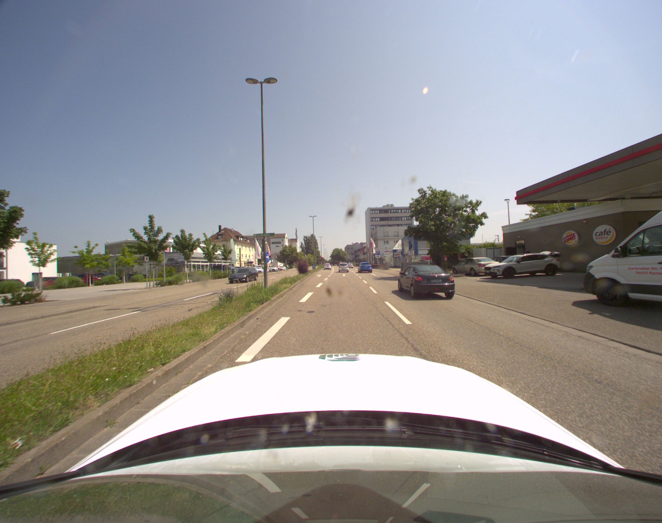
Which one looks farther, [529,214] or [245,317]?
[529,214]

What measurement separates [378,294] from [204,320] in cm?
780

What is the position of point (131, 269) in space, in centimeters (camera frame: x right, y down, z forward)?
(-3634, 164, 4415)

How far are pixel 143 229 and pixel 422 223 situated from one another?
22.9 metres

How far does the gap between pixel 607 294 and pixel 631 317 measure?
49.1 inches

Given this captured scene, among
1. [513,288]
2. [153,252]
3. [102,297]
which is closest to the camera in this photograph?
[513,288]

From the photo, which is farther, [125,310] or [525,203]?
[525,203]

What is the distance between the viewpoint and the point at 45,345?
5682 millimetres

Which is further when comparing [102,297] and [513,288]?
[102,297]

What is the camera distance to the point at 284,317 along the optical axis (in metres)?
7.36

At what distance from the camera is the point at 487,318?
21.9 ft

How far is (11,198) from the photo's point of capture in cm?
1125

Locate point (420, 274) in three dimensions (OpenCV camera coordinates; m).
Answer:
(3.38, 0.58, 9.81)

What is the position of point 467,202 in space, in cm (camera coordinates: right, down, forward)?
(1194, -515, 2251)

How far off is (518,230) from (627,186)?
34.2ft

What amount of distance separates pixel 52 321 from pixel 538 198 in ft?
78.8

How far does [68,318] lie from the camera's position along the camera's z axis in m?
9.51

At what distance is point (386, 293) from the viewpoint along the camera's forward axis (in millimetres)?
12650

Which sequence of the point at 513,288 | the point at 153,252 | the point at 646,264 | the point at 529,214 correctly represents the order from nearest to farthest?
the point at 646,264 → the point at 513,288 → the point at 153,252 → the point at 529,214

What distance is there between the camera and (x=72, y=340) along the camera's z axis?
6032mm

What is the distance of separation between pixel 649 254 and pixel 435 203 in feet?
52.5

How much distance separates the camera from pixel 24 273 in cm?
3852

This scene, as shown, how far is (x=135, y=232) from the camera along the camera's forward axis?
64.2 feet
